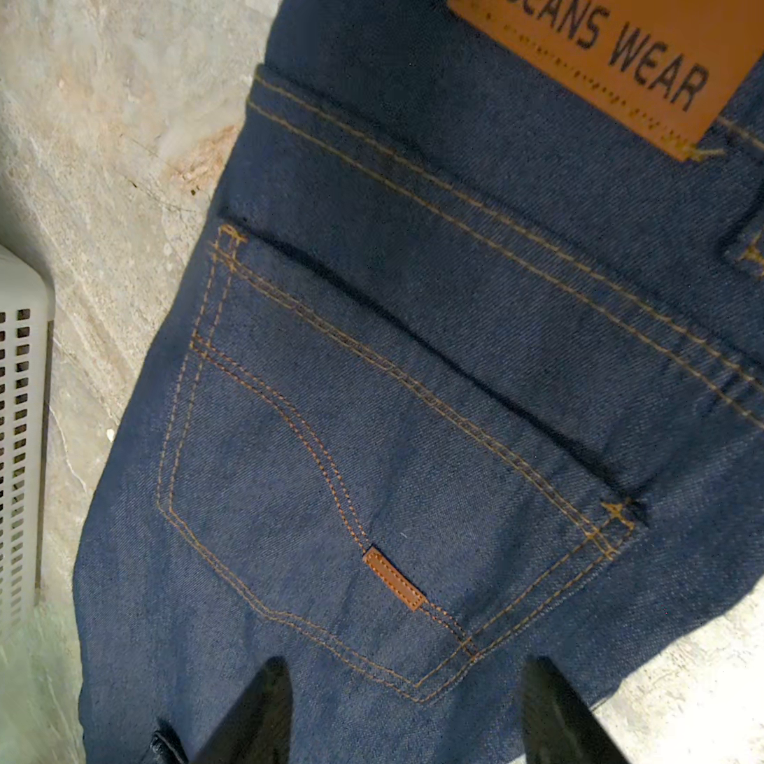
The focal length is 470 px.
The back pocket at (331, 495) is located ten centimetres from the end effector's fingertips.
